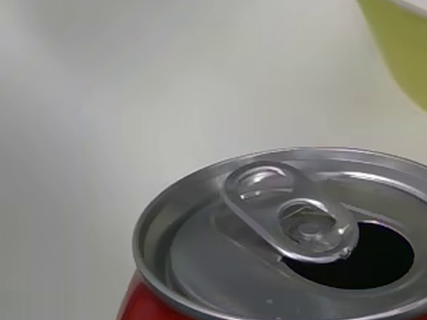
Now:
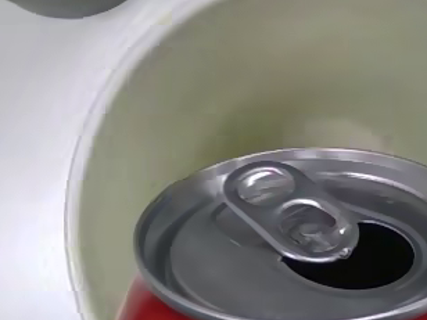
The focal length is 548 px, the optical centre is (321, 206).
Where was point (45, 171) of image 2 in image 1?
[211, 32]
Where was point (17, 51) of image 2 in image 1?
out of view
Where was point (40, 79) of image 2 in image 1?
out of view
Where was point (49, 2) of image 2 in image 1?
out of view
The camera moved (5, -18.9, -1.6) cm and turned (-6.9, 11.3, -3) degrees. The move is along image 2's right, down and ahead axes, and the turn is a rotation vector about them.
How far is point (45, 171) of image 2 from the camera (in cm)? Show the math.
Same point in image 1: (211, 32)
Lens distortion: small
Without the rotation = (211, 32) rotated by (6.9, -11.3, 3) degrees = (96, -67)
Disparity in y = -67 - 171 = -238 px
Pixels from centre = -67 - 206 = -273 px
Depth = (focal length × move down - pixels from centre × move ahead) / disparity = (548 × (-18.9) - (-273) × (-1.6)) / (-238) = (-10357.2 - 436.8) / (-238) = -10794 / (-238) = 45.4 cm
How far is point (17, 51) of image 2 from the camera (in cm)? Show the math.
Same point in image 1: out of view, so can't triangulate
Depth by eye ≈ 45.0 cm
